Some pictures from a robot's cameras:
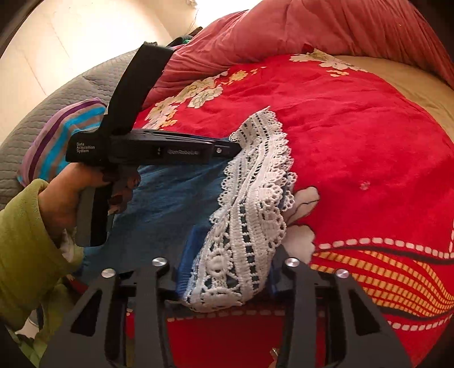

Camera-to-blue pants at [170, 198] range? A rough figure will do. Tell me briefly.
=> 18cm or so.
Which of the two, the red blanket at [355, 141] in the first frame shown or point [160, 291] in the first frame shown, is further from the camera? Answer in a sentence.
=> The red blanket at [355, 141] in the first frame shown is the farther one.
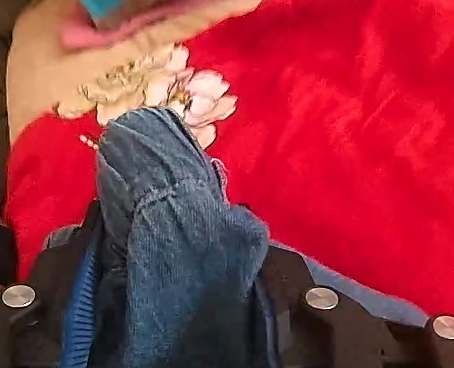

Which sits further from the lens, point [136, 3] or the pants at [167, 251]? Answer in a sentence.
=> It's point [136, 3].
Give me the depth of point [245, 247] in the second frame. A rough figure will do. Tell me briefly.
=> Depth: 10cm.
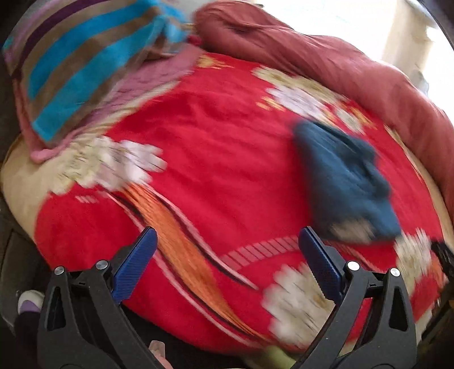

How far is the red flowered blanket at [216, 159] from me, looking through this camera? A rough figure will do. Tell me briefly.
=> 22cm, roughly.
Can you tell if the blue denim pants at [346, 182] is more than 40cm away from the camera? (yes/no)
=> no
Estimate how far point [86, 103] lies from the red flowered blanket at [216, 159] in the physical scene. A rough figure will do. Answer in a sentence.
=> It comes to 27cm.
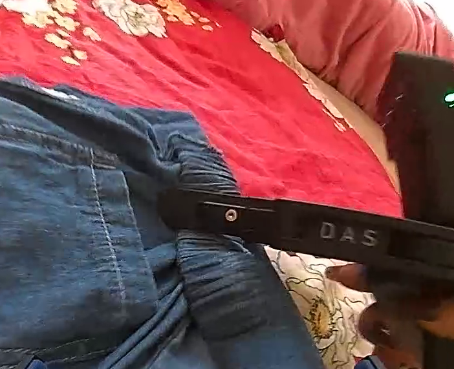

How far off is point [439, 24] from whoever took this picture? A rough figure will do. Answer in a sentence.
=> That's 84cm.
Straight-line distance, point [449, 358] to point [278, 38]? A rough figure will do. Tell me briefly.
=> Around 72cm, point to point.
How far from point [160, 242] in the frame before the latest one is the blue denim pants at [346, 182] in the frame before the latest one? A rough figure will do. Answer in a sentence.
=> It's about 20cm.
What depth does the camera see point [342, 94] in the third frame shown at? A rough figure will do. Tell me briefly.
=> About 51cm from the camera.
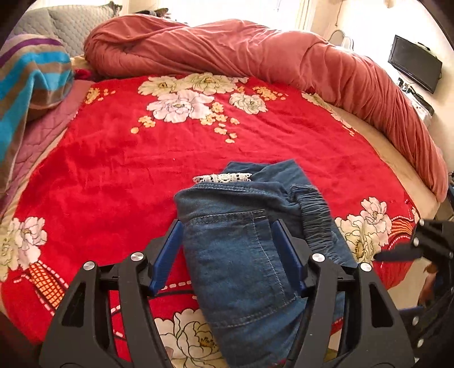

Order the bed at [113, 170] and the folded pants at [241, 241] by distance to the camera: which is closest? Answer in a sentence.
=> Pretty sure it's the folded pants.
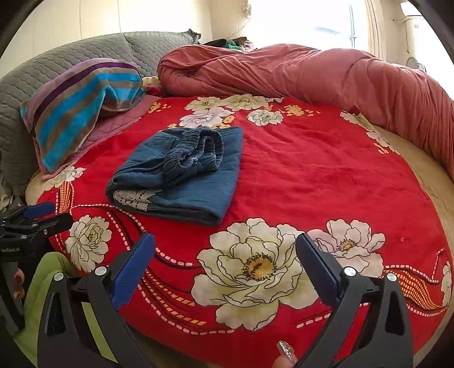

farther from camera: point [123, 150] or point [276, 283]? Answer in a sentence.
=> It's point [123, 150].
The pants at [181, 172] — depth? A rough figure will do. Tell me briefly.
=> Approximately 23cm.
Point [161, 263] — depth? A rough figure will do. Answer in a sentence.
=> It's about 16cm away.
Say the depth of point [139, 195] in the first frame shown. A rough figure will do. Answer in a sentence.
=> I'd estimate 21cm.
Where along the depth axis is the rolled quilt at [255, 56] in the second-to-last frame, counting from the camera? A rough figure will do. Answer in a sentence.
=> Its depth is about 51cm.
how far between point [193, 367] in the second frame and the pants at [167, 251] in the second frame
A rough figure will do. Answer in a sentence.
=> That's roughly 3cm.
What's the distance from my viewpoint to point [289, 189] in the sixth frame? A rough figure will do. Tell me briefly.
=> 24cm.
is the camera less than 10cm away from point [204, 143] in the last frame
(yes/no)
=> no
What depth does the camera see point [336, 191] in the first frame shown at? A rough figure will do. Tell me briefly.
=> Roughly 10cm from the viewpoint.
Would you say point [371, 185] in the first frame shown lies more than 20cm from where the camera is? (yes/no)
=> no
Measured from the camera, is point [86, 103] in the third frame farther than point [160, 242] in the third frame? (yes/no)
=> yes
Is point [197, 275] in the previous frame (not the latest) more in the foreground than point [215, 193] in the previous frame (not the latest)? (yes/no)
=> yes
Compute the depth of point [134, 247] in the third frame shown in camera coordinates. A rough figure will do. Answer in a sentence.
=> Its depth is about 8cm.
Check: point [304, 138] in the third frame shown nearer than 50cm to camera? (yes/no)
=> yes
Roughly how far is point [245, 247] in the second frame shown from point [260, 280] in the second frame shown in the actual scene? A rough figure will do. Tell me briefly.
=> Just about 1cm.
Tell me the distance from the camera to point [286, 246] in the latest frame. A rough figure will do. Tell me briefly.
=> Roughly 16cm from the viewpoint.
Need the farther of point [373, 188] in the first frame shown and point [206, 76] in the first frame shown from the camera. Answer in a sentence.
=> The farther one is point [206, 76] in the first frame shown.
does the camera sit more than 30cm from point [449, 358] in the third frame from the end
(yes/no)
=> no
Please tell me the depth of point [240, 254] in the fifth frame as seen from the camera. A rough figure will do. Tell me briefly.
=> 14cm, roughly.
